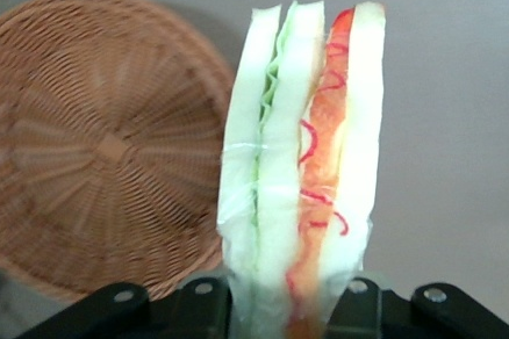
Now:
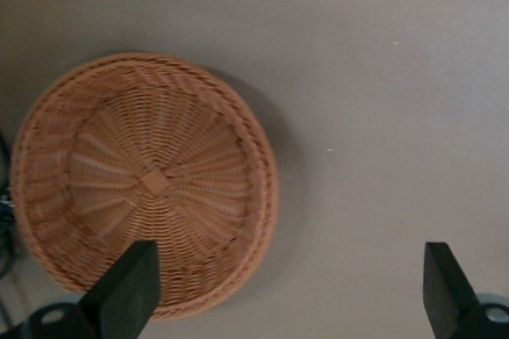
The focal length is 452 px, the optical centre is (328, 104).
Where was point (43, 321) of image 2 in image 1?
on the gripper
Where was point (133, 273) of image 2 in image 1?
on the gripper
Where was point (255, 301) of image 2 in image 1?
hidden
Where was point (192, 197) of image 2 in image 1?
[159, 153]
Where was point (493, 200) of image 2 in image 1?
[502, 48]
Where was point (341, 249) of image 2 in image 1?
hidden
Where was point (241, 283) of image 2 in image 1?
hidden
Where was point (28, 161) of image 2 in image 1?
out of view
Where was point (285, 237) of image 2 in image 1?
hidden
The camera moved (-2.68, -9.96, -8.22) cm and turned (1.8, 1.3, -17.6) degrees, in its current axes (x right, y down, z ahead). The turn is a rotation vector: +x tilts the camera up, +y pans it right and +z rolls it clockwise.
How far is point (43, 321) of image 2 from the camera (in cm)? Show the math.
In image 1: it moves with the camera, so can't triangulate
Depth ≈ 10.1 cm
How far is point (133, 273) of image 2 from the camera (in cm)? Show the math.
In image 1: it moves with the camera, so can't triangulate
Depth ≈ 12.8 cm
